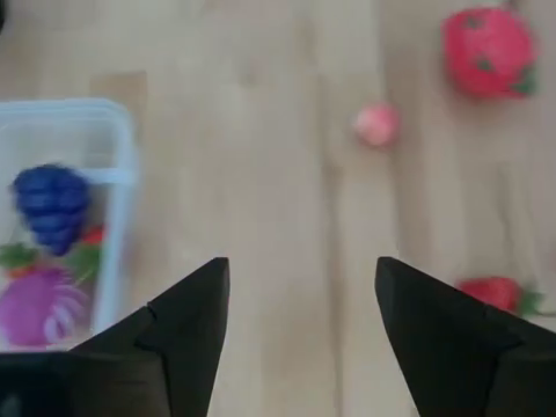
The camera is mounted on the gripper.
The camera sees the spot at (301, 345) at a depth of 25.0 centimeters.
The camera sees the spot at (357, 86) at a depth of 28.7 centimeters.
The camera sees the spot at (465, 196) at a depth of 25.9 centimeters.
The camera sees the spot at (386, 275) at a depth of 9.9 centimeters.
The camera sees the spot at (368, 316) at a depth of 24.9 centimeters.
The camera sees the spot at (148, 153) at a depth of 29.5 centimeters.
